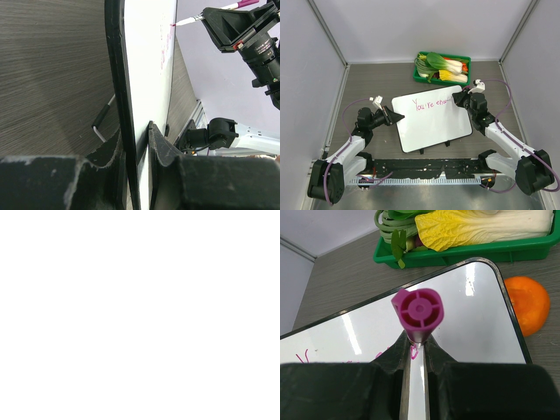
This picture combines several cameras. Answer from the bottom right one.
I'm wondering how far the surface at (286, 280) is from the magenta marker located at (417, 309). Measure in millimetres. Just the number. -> 866
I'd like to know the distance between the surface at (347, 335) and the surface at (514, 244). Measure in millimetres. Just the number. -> 270
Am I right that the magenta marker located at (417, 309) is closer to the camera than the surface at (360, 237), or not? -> yes
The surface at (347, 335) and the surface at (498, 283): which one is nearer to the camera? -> surface at (498, 283)
